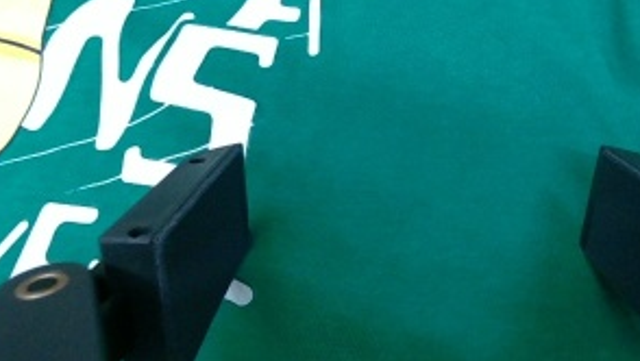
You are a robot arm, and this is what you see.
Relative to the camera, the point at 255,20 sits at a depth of 127 mm.
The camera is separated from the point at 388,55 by 119 mm.
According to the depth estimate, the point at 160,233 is 65 mm from the camera.
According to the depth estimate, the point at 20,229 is 111 mm from the camera.
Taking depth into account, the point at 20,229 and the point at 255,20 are 73 mm apart.
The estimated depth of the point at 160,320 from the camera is 67 mm.
